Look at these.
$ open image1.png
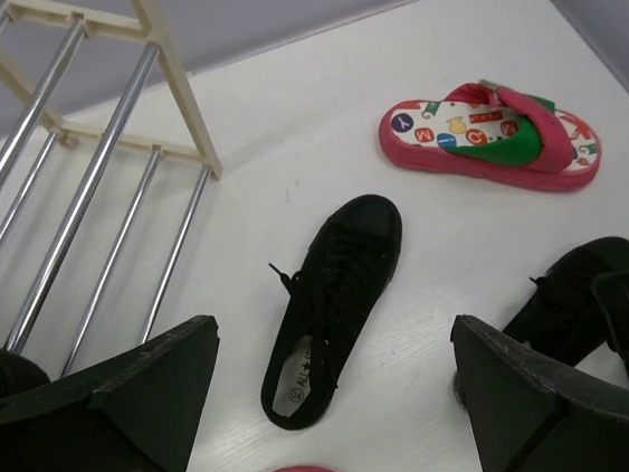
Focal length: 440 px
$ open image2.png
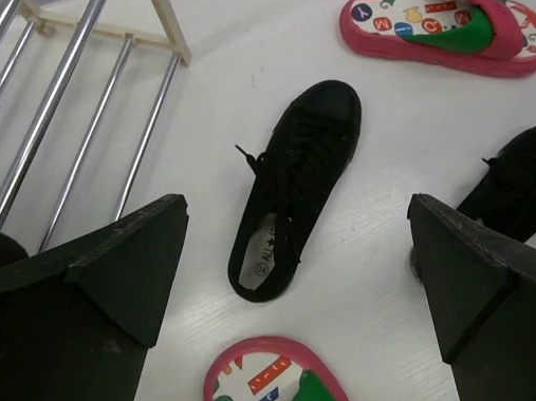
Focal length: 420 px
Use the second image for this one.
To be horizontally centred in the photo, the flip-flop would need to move left.
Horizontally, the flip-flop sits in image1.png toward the right.
